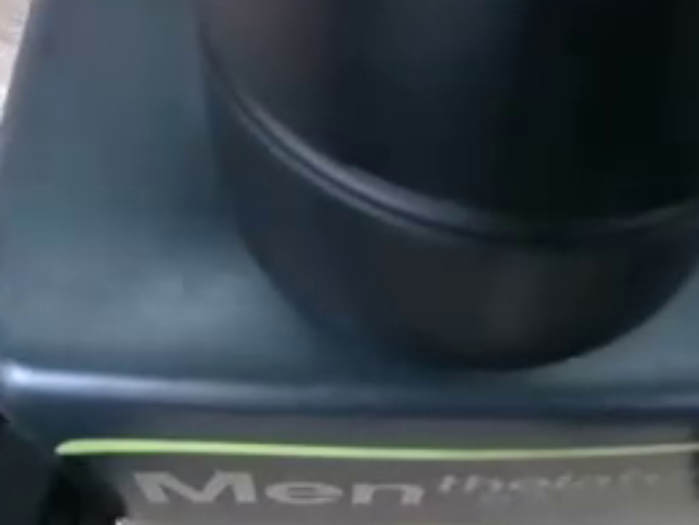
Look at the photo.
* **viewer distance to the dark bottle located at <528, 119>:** 0.05 m
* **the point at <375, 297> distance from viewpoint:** 0.06 m
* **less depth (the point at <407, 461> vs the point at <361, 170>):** The point at <361, 170>
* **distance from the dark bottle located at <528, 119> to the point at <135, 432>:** 0.05 m
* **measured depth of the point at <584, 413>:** 0.07 m
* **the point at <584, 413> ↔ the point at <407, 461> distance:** 0.02 m
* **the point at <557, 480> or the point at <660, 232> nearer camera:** The point at <660, 232>
